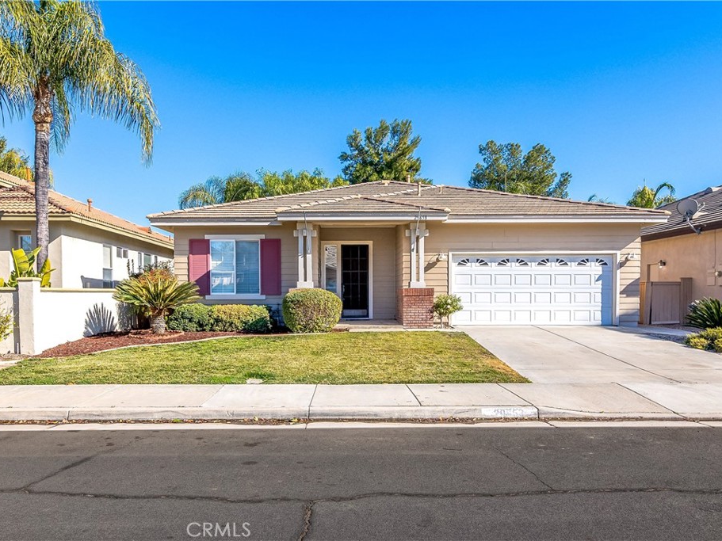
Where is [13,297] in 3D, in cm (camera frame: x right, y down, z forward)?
(-740, 57, 1020)

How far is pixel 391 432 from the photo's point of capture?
583 cm

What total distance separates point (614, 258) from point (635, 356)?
227 inches

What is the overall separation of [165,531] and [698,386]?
8175 millimetres

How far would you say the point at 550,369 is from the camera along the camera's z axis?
888cm

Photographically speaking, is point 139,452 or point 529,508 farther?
point 139,452

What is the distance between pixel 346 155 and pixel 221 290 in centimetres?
2499

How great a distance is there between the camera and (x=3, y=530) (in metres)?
3.56

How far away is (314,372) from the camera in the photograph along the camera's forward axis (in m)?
8.49

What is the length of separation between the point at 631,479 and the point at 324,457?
296 cm

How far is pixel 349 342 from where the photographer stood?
11.4 metres

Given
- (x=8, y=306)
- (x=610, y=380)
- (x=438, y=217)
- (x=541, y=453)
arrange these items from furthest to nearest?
(x=438, y=217) > (x=8, y=306) > (x=610, y=380) > (x=541, y=453)

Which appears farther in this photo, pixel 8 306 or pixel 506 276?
pixel 506 276

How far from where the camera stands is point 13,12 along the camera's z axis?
11655 millimetres

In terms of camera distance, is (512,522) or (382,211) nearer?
(512,522)

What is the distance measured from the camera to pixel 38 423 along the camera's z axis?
6318 millimetres

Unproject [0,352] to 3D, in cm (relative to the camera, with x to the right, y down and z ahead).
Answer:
(-768, 175, 1020)

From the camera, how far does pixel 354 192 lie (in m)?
17.7

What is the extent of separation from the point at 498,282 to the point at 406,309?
3.34m

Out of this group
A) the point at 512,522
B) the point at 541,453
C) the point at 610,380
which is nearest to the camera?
the point at 512,522

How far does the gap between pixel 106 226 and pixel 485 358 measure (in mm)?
14125

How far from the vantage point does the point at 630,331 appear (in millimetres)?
13602

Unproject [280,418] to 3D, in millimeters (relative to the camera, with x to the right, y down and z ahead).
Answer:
(-1075, 1987, 6355)
